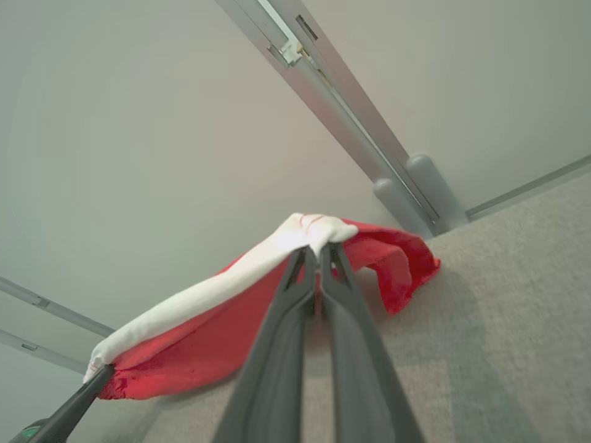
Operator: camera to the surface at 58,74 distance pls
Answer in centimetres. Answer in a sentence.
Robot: Measured from the camera, the surface at 58,74 is 42.5 cm away.
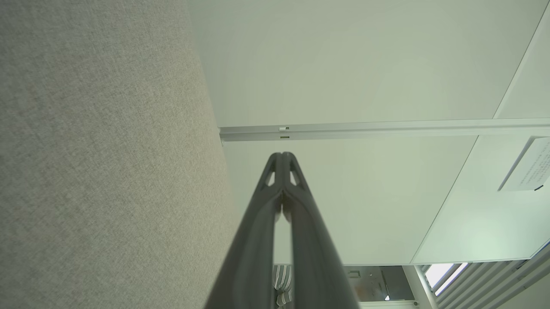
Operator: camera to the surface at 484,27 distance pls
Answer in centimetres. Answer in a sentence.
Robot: Measured from the camera, the surface at 484,27 is 51.7 cm away.
